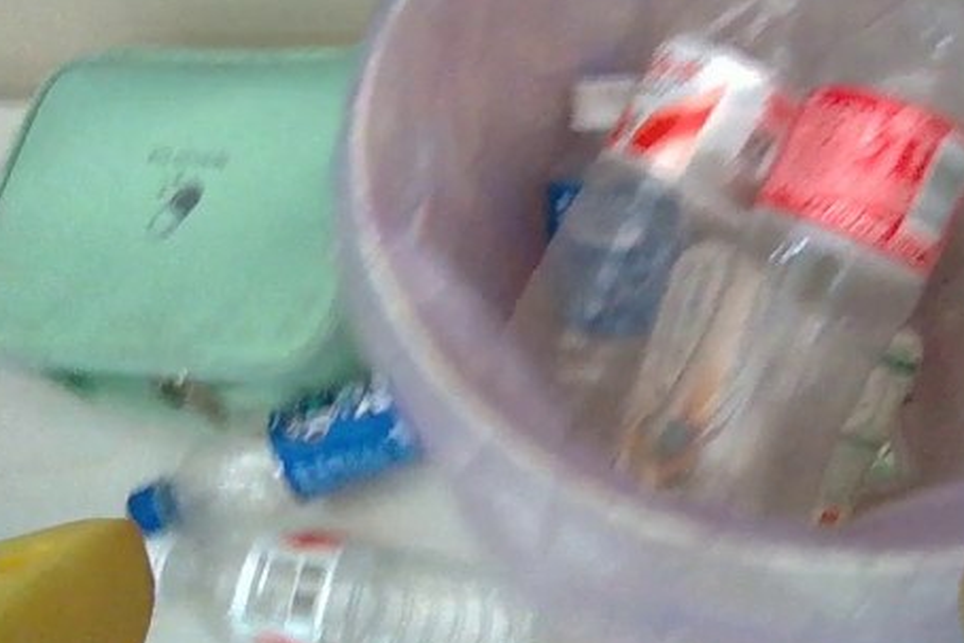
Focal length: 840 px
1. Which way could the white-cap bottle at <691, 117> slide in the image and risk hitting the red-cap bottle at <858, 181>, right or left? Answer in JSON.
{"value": "right"}
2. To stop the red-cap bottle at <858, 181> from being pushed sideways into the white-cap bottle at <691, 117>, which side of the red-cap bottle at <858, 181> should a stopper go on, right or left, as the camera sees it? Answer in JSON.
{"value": "left"}
